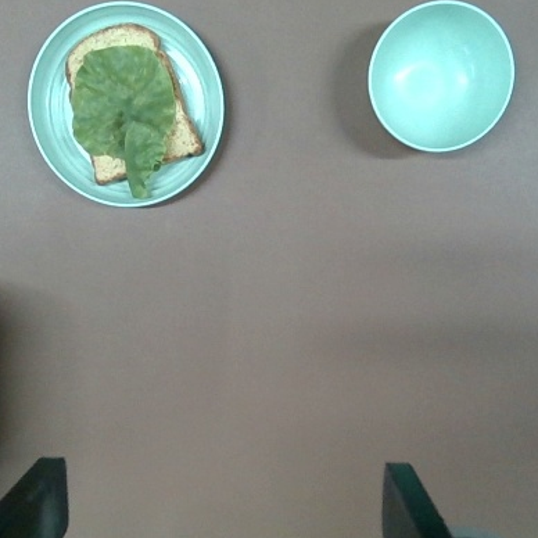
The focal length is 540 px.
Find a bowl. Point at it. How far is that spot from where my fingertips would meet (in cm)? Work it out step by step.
Where the fingertips would meet: at (225, 491), depth ≈ 16.4 cm
Bowl: at (441, 64), depth ≈ 53.5 cm
Ahead = object depth − fingertip depth = 53.5 − 16.4 = 37.1 cm
Right of the fingertips ≈ 19.3 cm
Down from the fingertips ≈ -28.7 cm
Distance = √(ahead² + right² + down²) = √(37.1² + 19.3² + (-28.7)²) = 50.7 cm
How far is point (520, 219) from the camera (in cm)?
57.1
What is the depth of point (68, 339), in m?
0.61
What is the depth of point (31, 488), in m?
0.13
